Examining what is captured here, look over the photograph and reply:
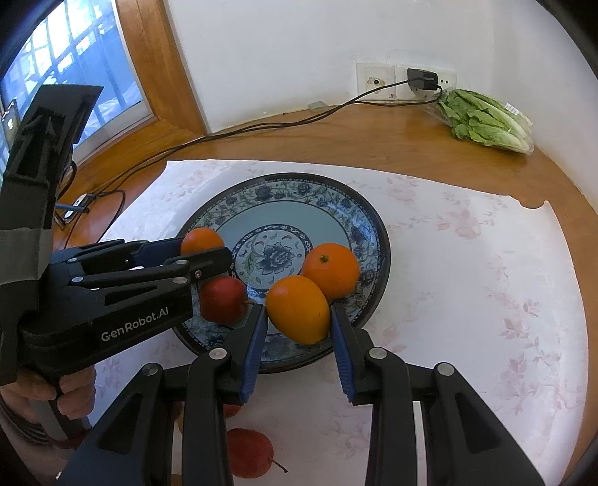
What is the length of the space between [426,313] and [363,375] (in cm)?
8.9

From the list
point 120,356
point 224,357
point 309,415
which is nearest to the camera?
point 224,357

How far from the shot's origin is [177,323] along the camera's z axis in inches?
3.39

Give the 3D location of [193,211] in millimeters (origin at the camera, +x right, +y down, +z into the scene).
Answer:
(-122, -46, 239)

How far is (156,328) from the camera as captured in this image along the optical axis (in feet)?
0.248

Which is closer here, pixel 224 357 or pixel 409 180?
pixel 224 357

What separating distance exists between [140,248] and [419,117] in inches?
18.68

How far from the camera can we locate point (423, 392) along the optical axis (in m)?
0.061

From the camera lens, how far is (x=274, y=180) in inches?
8.51

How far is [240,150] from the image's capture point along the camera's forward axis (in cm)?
34.0

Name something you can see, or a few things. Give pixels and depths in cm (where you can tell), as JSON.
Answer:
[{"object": "red apple", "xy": [222, 299], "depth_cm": 12.9}, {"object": "wall socket", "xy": [403, 92], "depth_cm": 38.4}, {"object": "cloth", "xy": [486, 284], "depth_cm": 13.3}, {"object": "window", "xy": [56, 75]}, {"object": "blue floral plate", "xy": [284, 187], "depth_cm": 21.5}]

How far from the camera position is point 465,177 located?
0.223 metres

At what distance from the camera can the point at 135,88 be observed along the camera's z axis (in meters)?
0.444

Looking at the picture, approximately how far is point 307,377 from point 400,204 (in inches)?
6.60

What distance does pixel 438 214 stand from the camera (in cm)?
18.3

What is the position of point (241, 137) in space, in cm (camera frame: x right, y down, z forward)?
(-10.7, -20.8, 37.4)

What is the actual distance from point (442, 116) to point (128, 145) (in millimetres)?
645

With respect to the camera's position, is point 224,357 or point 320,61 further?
point 320,61
